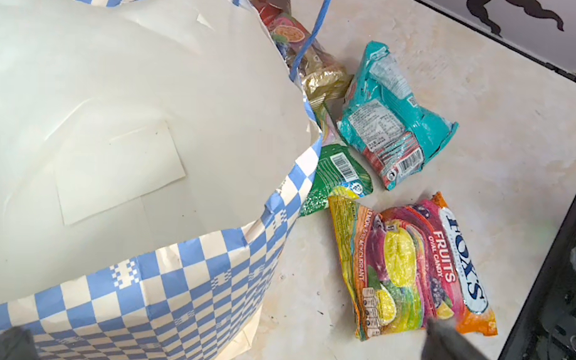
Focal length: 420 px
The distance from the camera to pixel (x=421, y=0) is 78.2cm.
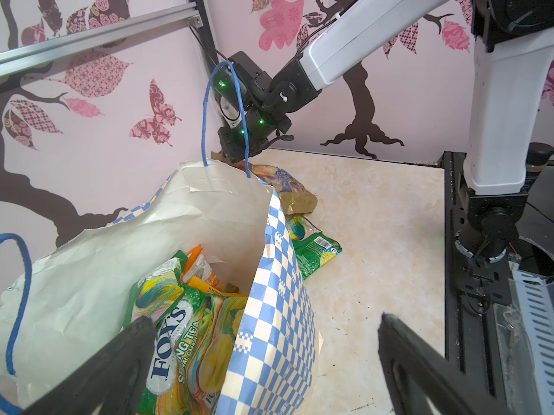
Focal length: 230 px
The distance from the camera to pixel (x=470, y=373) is 34.0cm.
